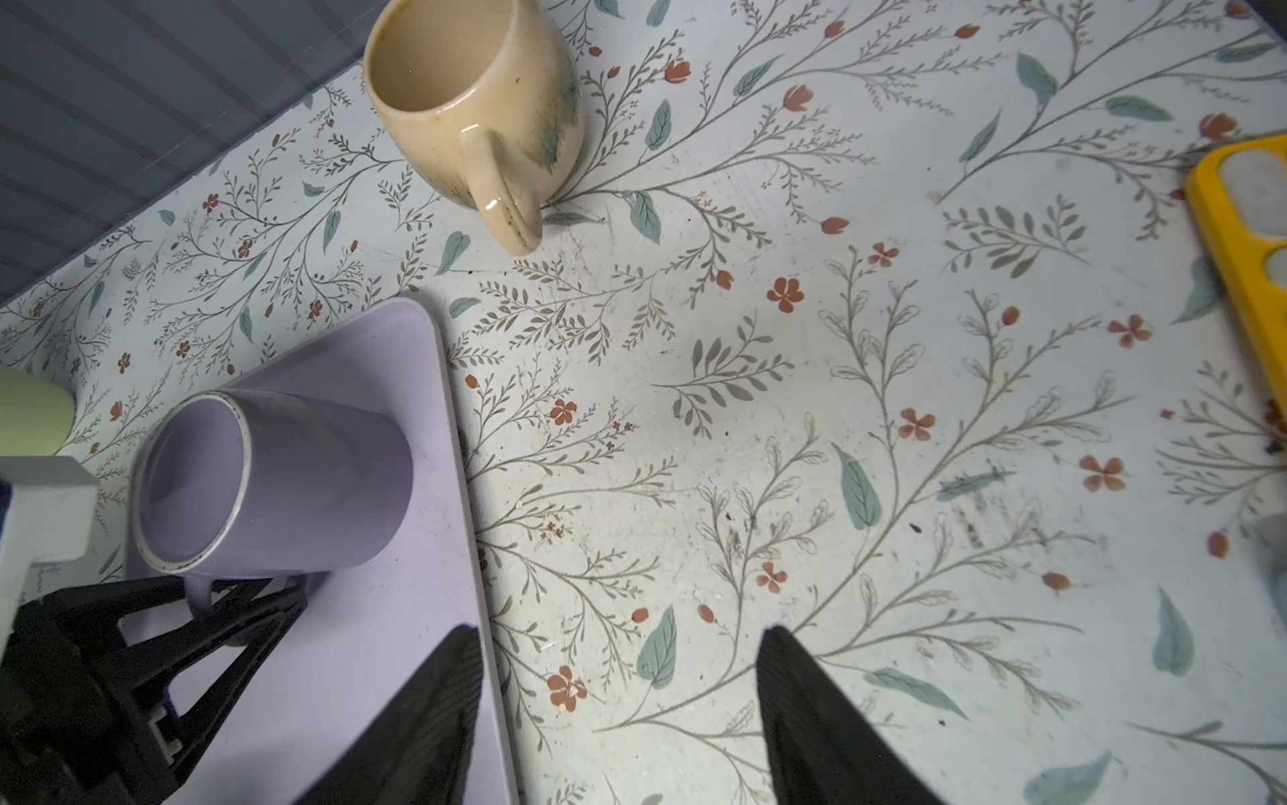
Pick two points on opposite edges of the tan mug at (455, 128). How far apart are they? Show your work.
Physical size: about 9.4 cm
Edge pixels: (386, 128), (584, 128)
Size in the image = 584 - 386 = 198 px
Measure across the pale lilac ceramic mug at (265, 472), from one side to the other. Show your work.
Physical size: about 8.7 cm
Edge pixels: (242, 390), (294, 574)
Size in the image = sqrt((294 - 242)^2 + (574 - 390)^2) = 191 px
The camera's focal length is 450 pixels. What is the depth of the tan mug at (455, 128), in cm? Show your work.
Depth = focal length * physical size / size in the image = 450 * 9.4 / 198 = 21.4 cm
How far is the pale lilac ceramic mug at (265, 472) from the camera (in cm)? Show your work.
Depth = focal length * physical size / size in the image = 450 * 8.7 / 191 = 20.5 cm
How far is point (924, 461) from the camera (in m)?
0.189
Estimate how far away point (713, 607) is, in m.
0.202
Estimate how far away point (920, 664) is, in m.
0.175
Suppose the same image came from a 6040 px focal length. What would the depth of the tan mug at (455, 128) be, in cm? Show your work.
Depth = focal length * physical size / size in the image = 6040 * 9.4 / 198 = 286.7 cm
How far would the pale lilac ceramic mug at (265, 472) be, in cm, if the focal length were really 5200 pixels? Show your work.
Depth = focal length * physical size / size in the image = 5200 * 8.7 / 191 = 236.9 cm
